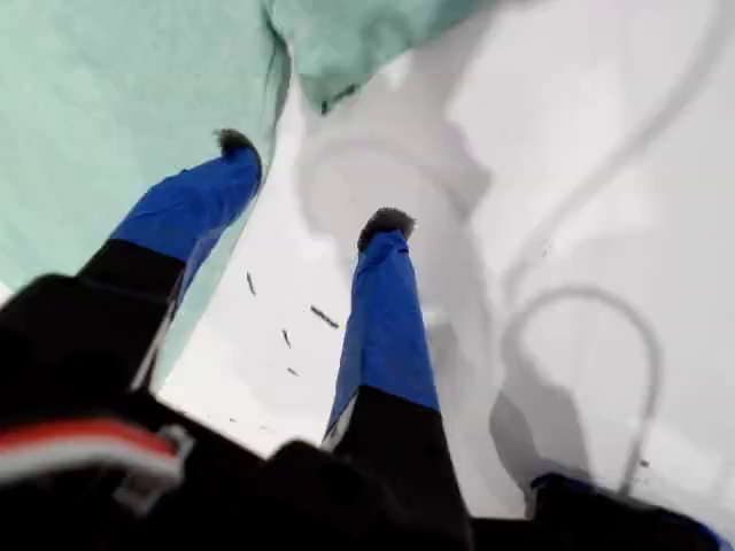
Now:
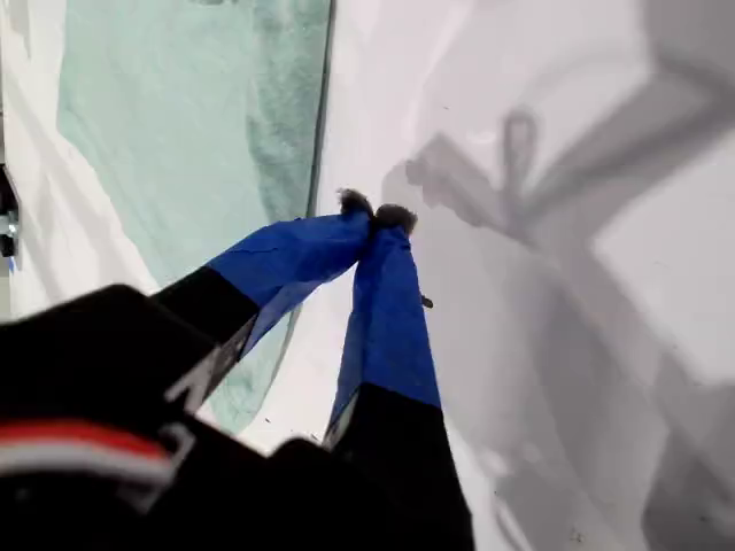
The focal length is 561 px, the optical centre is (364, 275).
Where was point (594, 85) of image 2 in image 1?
[475, 206]
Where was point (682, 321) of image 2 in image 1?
[515, 323]
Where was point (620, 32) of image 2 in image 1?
[490, 184]
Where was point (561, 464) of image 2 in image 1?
[447, 402]
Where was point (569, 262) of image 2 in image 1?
[457, 293]
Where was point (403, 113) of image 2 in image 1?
[350, 200]
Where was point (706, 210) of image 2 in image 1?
[529, 272]
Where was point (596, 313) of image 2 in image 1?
[471, 320]
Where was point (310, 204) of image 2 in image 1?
hidden
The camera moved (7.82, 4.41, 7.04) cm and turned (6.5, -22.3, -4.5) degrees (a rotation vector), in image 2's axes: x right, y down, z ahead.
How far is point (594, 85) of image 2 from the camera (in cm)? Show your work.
Same point in image 1: (475, 206)
Lens distortion: small
Without the rotation = (475, 206) rotated by (-6.5, 22.3, 4.5) degrees = (737, 284)
Disparity in y = 284 - 85 = 199 px
Pixels from centre = 284 - 275 = 9 px
Depth = (focal length · move down - pixels from centre · move ahead) / disparity = (561 · 4.41 - 9 · 7.04) / 199 = (2474.01 - 63.36) / 199 = 2410.65 / 199 = 12.1 cm
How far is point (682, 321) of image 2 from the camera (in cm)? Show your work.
Same point in image 1: (515, 323)
Lens distortion: small
Without the rotation = (515, 323) rotated by (-6.5, 22.3, 4.5) degrees = (790, 431)
Disparity in y = 431 - 321 = 110 px
Pixels from centre = 431 - 275 = 156 px
Depth = (focal length · move down - pixels from centre · move ahead) / disparity = (561 · 4.41 - 156 · 7.04) / 110 = (2474.01 - 1098.24) / 110 = 1375.77 / 110 = 12.5 cm
